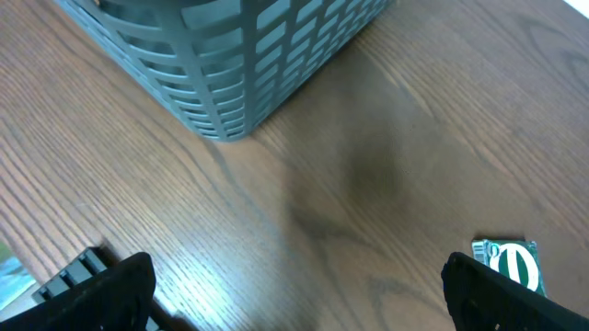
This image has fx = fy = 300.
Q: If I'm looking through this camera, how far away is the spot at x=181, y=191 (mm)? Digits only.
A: 331
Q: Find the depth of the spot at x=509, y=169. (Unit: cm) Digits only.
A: 38.4
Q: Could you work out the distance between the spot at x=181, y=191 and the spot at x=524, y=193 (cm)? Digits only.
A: 42.0
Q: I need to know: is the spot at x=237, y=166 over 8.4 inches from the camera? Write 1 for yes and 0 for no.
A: 1
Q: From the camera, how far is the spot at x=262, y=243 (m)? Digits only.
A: 0.325
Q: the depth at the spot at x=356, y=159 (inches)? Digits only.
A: 14.4
